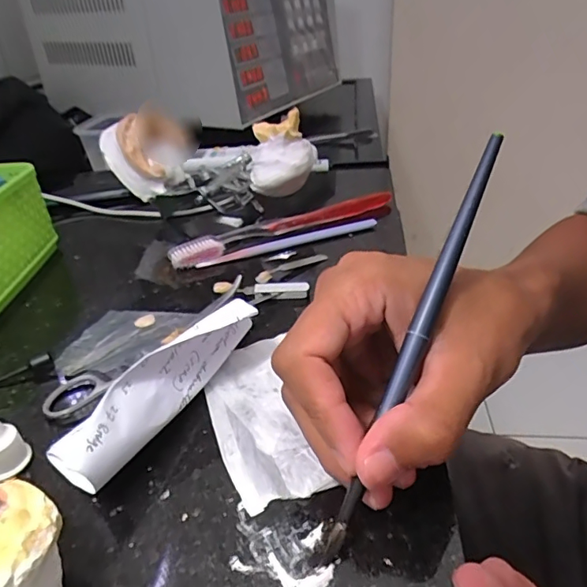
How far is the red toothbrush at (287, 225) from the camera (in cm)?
38.1
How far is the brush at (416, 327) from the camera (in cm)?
18.2
